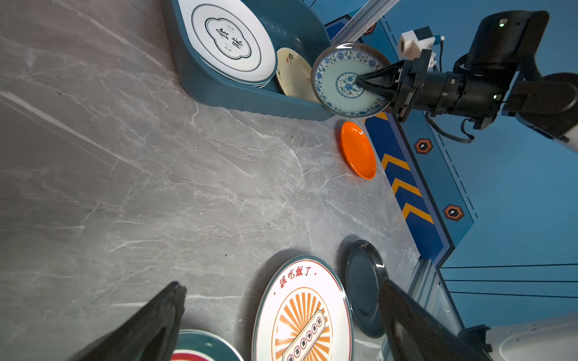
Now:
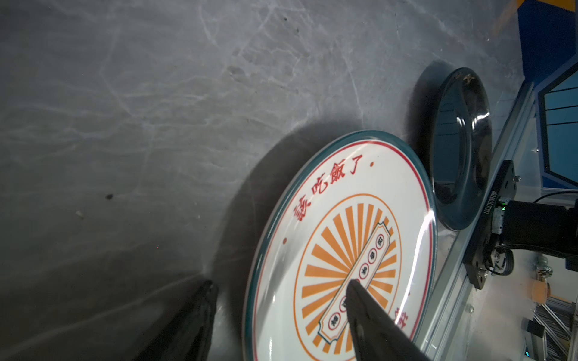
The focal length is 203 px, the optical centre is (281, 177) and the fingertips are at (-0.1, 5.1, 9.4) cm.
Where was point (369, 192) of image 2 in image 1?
[314, 289]
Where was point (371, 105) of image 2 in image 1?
[317, 247]
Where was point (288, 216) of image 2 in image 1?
[277, 282]
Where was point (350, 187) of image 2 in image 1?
[305, 282]
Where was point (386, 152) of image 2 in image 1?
[322, 270]
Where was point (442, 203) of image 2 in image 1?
[361, 314]
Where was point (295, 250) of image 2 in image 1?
[277, 302]
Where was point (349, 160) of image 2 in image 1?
[304, 267]
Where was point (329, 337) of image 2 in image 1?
out of view
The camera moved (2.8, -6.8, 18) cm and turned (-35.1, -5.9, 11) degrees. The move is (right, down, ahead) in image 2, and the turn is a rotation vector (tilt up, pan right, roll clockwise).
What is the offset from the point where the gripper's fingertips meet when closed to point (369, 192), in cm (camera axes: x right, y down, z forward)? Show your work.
Match in image 1: (314, 289)
Lens distortion: small, but non-square pixels can throw off triangulation
Depth by eye ≈ 14.3 cm
Right of the camera = (x - centre x) · depth / focal length = (369 - 281) · 14.3 / 203 = 6.2 cm
Down from the camera = (y - centre y) · depth / focal length = (192 - 177) · 14.3 / 203 = 1.1 cm
From the fingertips = (right, down, depth) - fingertips = (6.2, 1.1, 14.3) - (-0.1, 5.1, 9.4) = (6.3, -4.0, 4.9) cm
If I closed now, would that point be between the fingertips? no
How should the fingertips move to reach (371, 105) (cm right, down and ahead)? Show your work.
Match in image 1: (317, 247)
Lens distortion: small
With the camera's turn undone = (317, 247) rotated by (35.1, 5.9, -11) degrees = (340, 109)
Parallax in x = 340 - 371 = -31 px
Pixels from centre = 340 - 281 = 59 px
Depth = (focal length · move right - pixels from centre · move ahead) / parallax = (203 · 2.8 - 59 · 18) / (-31) = (568.4 - 1062) / (-31) = -493.6 / (-31) = 15.9 cm
Right of the camera ≈ 7.1 cm
Down from the camera ≈ -5.3 cm
From the fingertips = (right, down, depth) - fingertips = (7.1, -5.3, 15.9) - (-0.1, 5.1, 9.4) = (7.2, -10.4, 6.5) cm
If I closed now, would that point be between the fingertips? no
